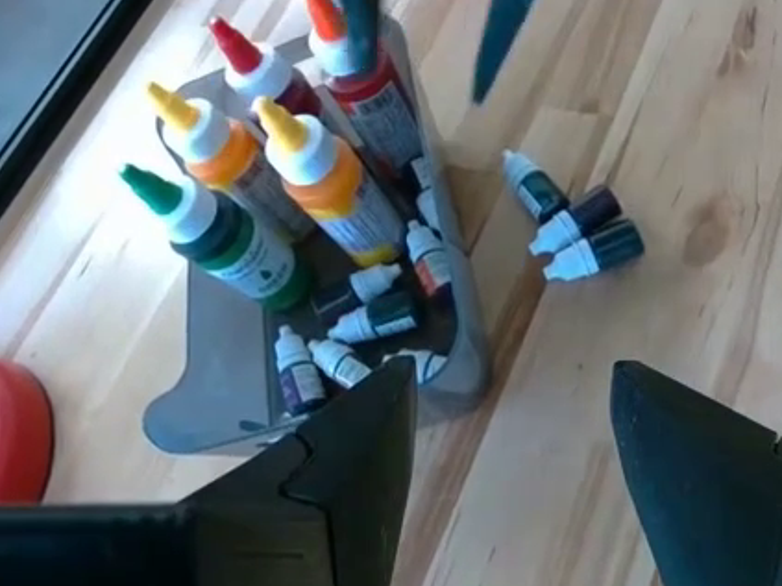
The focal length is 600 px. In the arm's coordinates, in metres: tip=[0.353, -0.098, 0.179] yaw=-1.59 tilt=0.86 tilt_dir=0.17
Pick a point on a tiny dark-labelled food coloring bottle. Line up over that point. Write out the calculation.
Tiny dark-labelled food coloring bottle: at (596, 209)
Spot straight below the gripper: (581, 511)
Error right in the image ≈ 0.020 m
Error up in the image ≈ 0.135 m
Image right, in the arm's axes = (cos(yaw), sin(yaw)) = (cos(-1.59), sin(-1.59)) = (-0.019, -1.000)
Image up, in the arm's axes = (-sin(yaw), cos(yaw)) = (1.000, -0.019)
Move = error right · image right + error up · image up = 0.020 · (-0.019, -1.000) + 0.135 · (1.000, -0.019) = (0.135, -0.023) m
New position = tip + move = (0.353, -0.098) + (0.135, -0.023) = (0.488, -0.121) m
Length of the move = √(0.135² + (-0.023)²) = 0.137 m
Lined up before moving (within 0.02 m)? 0.137 ≥ 0.02, so no
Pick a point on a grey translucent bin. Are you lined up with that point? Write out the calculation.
Grey translucent bin: at (230, 337)
Spot straight below the gripper: (581, 511)
Error right in the image ≈ -0.186 m
Error up in the image ≈ 0.097 m
Image right, in the arm's axes = (cos(yaw), sin(yaw)) = (cos(-1.59), sin(-1.59)) = (-0.019, -1.000)
Image up, in the arm's axes = (-sin(yaw), cos(yaw)) = (1.000, -0.019)
Move = error right · image right + error up · image up = -0.186 · (-0.019, -1.000) + 0.097 · (1.000, -0.019) = (0.101, 0.184) m
New position = tip + move = (0.353, -0.098) + (0.101, 0.184) = (0.454, 0.086) m
Length of the move = √(0.101² + 0.184²) = 0.210 m
Lined up (within 0.02 m)? 0.210 ≥ 0.02, so no
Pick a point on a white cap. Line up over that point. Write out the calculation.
White cap: at (263, 84)
Spot straight below the gripper: (581, 511)
Error right in the image ≈ -0.118 m
Error up in the image ≈ 0.170 m
Image right, in the arm's axes = (cos(yaw), sin(yaw)) = (cos(-1.59), sin(-1.59)) = (-0.019, -1.000)
Image up, in the arm's axes = (-sin(yaw), cos(yaw)) = (1.000, -0.019)
Move = error right · image right + error up · image up = -0.118 · (-0.019, -1.000) + 0.170 · (1.000, -0.019) = (0.172, 0.115) m
New position = tip + move = (0.353, -0.098) + (0.172, 0.115) = (0.525, 0.017) m
Length of the move = √(0.172² + 0.115²) = 0.207 m
Lined up before moving (within 0.02 m)? 0.207 ≥ 0.02, so no
